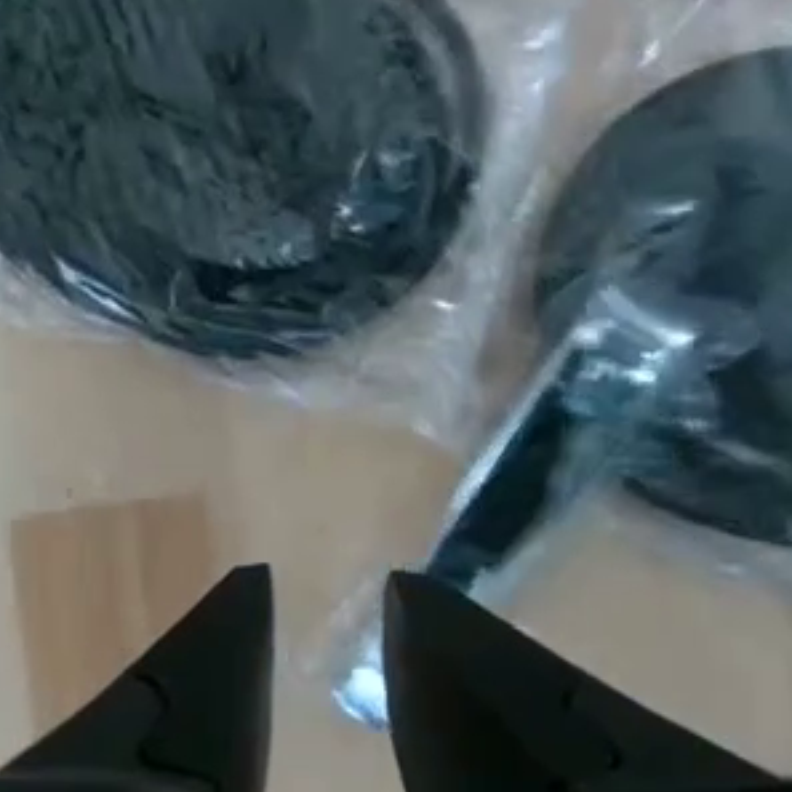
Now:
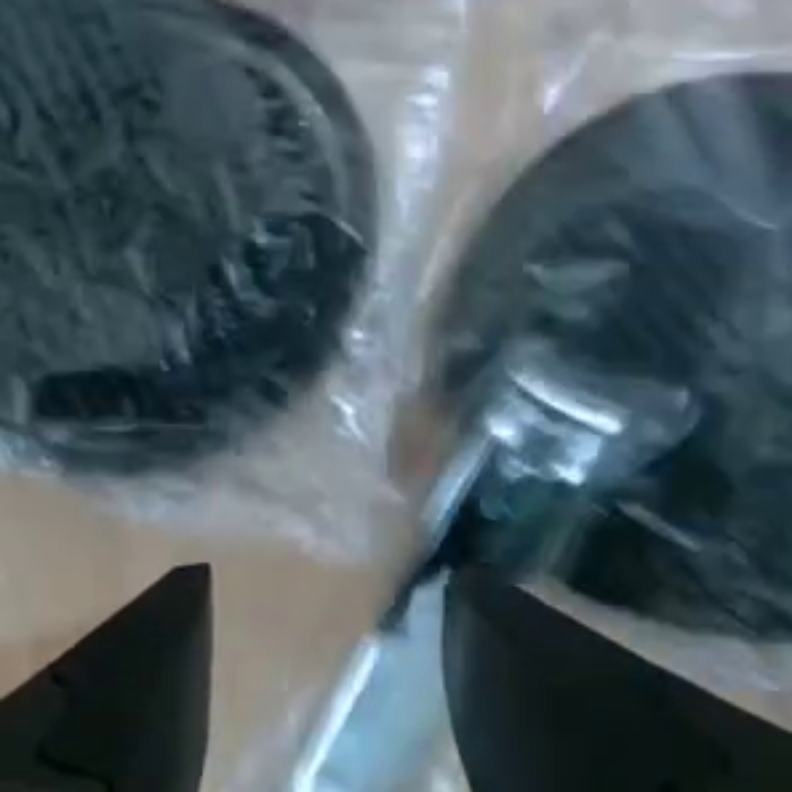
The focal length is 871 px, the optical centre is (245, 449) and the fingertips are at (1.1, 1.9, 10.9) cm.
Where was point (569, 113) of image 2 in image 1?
[666, 67]
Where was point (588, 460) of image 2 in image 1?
[657, 367]
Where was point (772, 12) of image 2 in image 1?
out of view
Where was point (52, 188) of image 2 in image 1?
[194, 99]
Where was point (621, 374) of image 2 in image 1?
[693, 295]
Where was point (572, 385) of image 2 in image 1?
[649, 303]
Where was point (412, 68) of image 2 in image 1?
[529, 17]
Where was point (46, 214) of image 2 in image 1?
[187, 123]
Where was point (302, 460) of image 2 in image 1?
[404, 352]
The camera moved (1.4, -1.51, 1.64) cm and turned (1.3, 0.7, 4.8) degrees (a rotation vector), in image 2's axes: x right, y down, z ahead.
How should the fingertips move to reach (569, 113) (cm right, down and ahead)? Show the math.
In image 1: (666, 67)
Lens distortion: small
With the camera's turn undone = (666, 67) rotated by (-1.3, -0.7, -4.8) degrees = (617, 60)
Parallax in y = 60 − 113 = -53 px
Pixels from centre = 60 − 449 = -389 px
Depth = (focal length × move down − pixels from centre × move ahead) / parallax = (871 × (-1.51) − (-389) × 1.64) / (-53) = (-1315.21 − (-637.96)) / (-53) = -677.25 / (-53) = 12.8 cm
Right of the camera = (x − centre x) × depth / focal length = (569 − 245) × 12.8 / 871 = 4.8 cm
Down from the camera = (y − centre y) × depth / focal length = (113 − 449) × 12.8 / 871 = -4.9 cm
Offset = (right, down, depth) − fingertips = (4.8, -4.9, 12.8) − (1.1, 1.9, 10.9) = (3.7, -6.8, 1.9) cm
Between the fingers? no
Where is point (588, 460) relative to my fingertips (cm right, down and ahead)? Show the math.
In image 1: (657, 367)
Lens distortion: small
With the camera's turn undone = (657, 367) rotated by (-1.3, -0.7, -4.8) degrees = (636, 354)
Parallax in y = 354 − 460 = -106 px
Pixels from centre = 354 − 449 = -95 px
Depth = (focal length × move down − pixels from centre × move ahead) / parallax = (871 × (-1.51) − (-95) × 1.64) / (-106) = (-1315.21 − (-155.8)) / (-106) = -1159.41 / (-106) = 10.9 cm
Right of the camera = (x − centre x) × depth / focal length = (588 − 245) × 10.9 / 871 = 4.3 cm
Down from the camera = (y − centre y) × depth / focal length = (460 − 449) × 10.9 / 871 = 0.1 cm
Offset = (right, down, depth) − fingertips = (4.3, 0.1, 10.9) − (1.1, 1.9, 10.9) = (3.2, -1.8, 0.0) cm
Between the fingers? maybe
